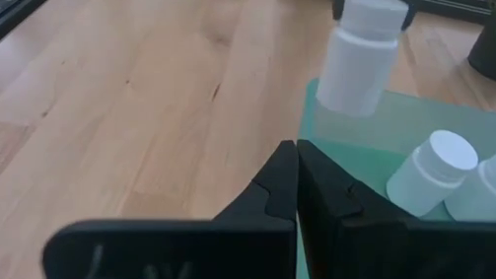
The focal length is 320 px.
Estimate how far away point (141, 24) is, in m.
0.388
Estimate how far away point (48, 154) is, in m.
0.249
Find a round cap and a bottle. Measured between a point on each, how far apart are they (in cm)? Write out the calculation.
Round cap: pixel (447, 158), depth ≈ 22.5 cm
Bottle: pixel (361, 54), depth ≈ 17.9 cm
Offset in the image plane ≈ 9.9 cm
Depth offset = 22.5 - 17.9 = 4.6 cm
Straight-line distance = √(offset in the image plane² + depth offset²) = √(9.9² + 4.6²) = 10.9 cm
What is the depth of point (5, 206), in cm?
21.7
